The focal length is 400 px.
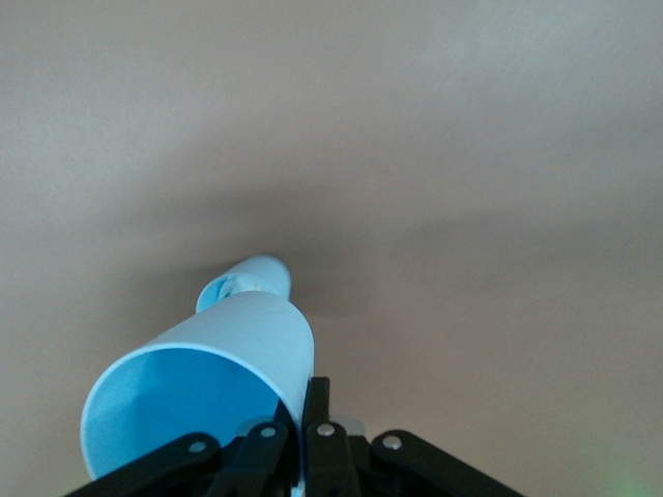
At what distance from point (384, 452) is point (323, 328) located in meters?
0.320

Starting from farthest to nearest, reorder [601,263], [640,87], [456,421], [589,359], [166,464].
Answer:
[456,421], [589,359], [601,263], [640,87], [166,464]

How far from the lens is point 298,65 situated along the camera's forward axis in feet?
1.148

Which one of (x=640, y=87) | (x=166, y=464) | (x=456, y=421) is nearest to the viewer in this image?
(x=166, y=464)

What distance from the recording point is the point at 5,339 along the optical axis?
0.459 metres

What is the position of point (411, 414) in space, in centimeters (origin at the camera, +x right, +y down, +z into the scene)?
(8.7, 18.4, 44.5)

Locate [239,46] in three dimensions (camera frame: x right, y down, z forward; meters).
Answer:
(-0.083, -0.179, 0.349)

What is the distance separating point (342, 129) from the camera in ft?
1.190

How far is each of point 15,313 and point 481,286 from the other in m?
0.509

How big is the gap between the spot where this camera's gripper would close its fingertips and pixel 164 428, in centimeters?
6.6

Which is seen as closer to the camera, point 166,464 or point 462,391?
point 166,464

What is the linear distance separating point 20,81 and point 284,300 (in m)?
0.379

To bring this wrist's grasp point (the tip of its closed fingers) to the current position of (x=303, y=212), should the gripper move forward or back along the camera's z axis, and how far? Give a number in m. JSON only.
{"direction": "forward", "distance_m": 0.224}

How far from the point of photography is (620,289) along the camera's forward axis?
38.3 centimetres

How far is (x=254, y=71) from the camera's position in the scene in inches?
13.96

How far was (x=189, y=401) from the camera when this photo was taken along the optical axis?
0.619ft

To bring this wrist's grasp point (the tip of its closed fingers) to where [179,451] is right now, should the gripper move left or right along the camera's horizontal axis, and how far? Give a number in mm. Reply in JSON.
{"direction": "left", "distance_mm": 30}

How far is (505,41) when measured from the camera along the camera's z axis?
331 mm

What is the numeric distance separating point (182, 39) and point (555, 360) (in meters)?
0.474

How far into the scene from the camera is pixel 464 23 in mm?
329

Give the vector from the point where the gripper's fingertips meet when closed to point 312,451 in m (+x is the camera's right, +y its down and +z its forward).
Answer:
(0.005, -0.006, -0.057)

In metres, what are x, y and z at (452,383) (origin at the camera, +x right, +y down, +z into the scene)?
(0.127, 0.144, 0.429)

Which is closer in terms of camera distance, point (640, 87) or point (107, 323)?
point (640, 87)

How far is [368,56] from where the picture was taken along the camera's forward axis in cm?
34.3

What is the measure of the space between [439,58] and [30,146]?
0.397 m

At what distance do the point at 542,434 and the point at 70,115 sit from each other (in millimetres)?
587

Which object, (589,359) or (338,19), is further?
(589,359)
